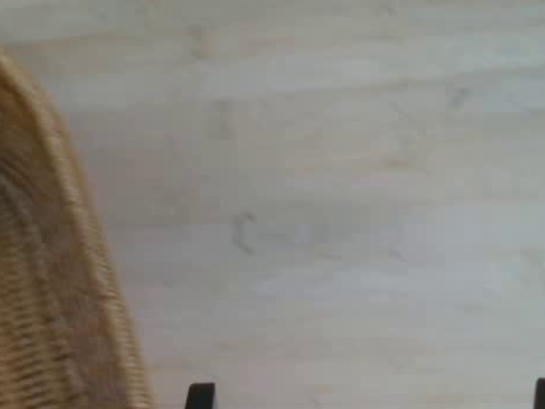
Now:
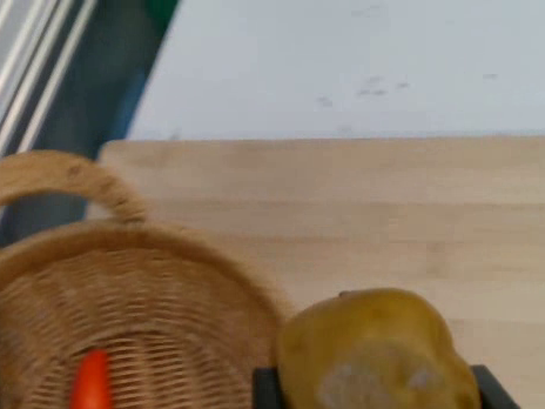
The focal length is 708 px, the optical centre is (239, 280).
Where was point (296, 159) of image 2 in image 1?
out of view
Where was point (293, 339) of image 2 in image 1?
moved
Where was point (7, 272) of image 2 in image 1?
out of view
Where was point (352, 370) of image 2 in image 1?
out of view
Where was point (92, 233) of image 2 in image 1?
out of view
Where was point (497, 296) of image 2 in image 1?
[266, 77]
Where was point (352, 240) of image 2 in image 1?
[121, 40]
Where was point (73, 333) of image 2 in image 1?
out of view
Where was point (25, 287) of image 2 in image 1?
out of view
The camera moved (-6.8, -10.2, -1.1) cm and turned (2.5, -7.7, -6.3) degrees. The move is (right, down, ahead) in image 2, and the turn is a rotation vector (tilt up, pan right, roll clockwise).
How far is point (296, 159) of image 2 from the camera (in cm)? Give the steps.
In image 1: out of view, so can't triangulate
Depth by eye ≈ 46.6 cm
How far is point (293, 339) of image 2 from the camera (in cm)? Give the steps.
In image 1: it moved, so can't triangulate
Depth by eye ≈ 17.0 cm
